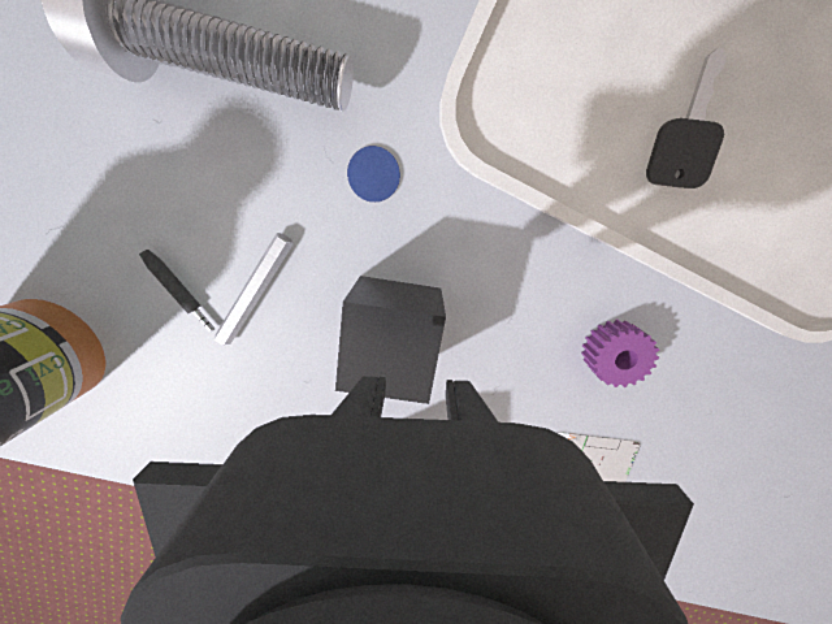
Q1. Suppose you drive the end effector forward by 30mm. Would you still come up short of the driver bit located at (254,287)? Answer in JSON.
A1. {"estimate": true}

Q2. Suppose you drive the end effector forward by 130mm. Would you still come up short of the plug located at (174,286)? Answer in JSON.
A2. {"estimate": false}

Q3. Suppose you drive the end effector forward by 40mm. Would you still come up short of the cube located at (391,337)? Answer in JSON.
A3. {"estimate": false}

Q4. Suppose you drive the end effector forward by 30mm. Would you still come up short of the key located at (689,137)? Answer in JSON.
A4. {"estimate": true}

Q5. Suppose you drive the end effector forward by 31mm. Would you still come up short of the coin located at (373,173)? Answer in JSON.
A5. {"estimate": true}

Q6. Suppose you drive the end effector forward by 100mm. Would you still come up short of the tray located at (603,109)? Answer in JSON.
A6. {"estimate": false}

